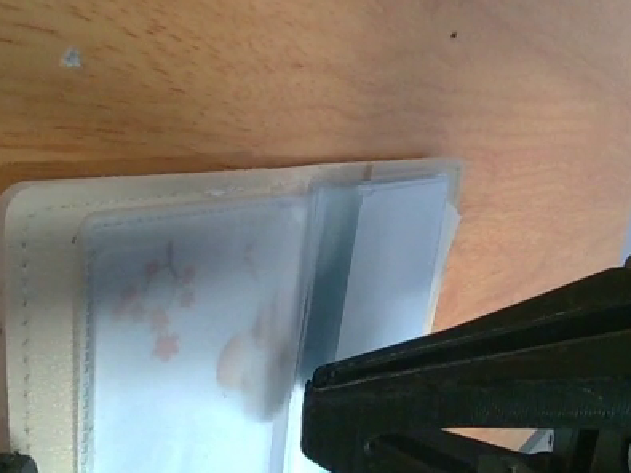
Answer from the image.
Question: The pale beige sleeve at 39,307 is how far from the camera in cm? Spell it out.
Answer: Nine centimetres

Question: The pale blue credit card at 174,419 is how far from the camera in cm? Spell it out.
Answer: Twelve centimetres

Question: The point at 441,400 is how far from the camera in cm? Spell it out.
Answer: Twelve centimetres

Question: The point at 519,39 is how far from the camera in cm? Spell it out.
Answer: Twenty-five centimetres

Question: The point at 353,10 is how far from the camera in cm? Spell it out.
Answer: Fifteen centimetres

